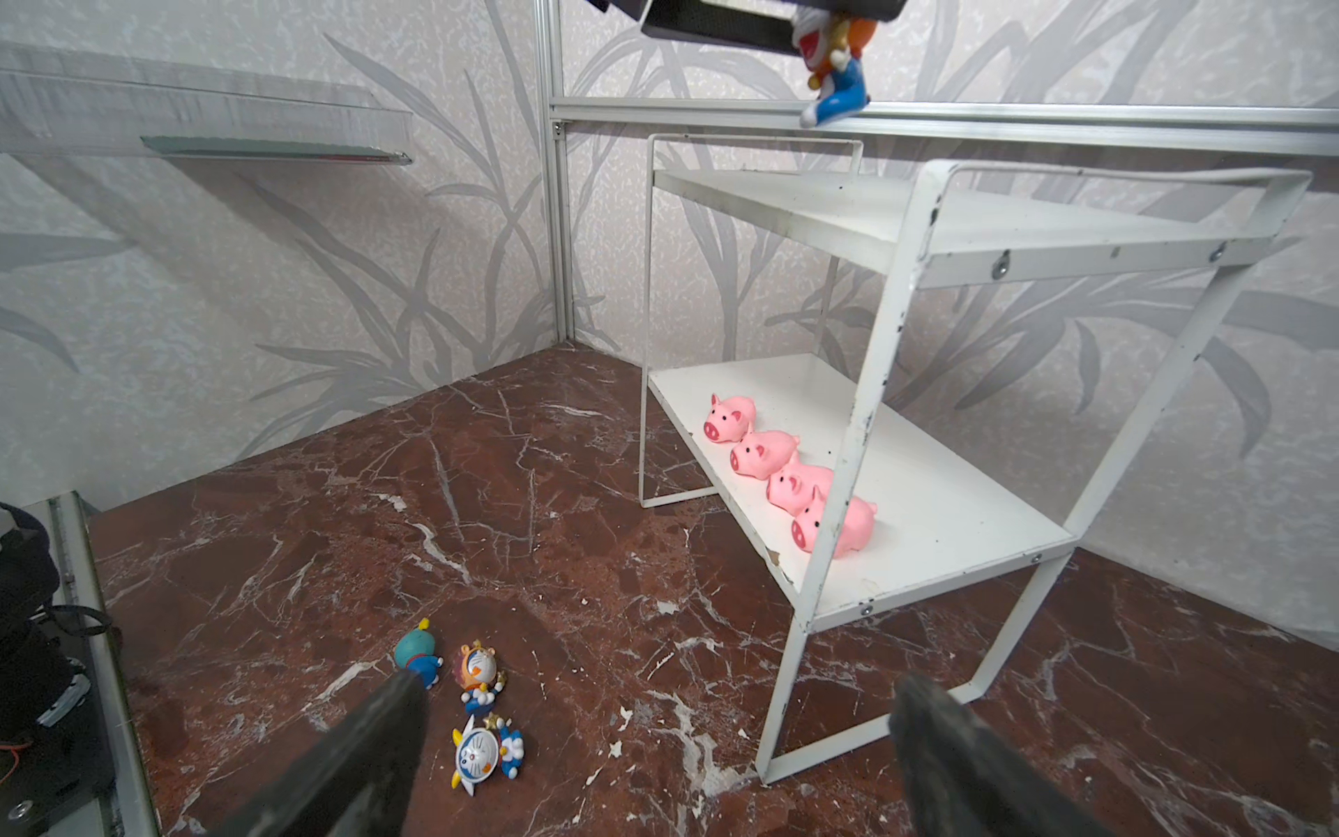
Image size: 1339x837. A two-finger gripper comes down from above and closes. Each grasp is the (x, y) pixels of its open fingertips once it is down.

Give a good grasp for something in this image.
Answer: [[445, 739], [532, 783]]

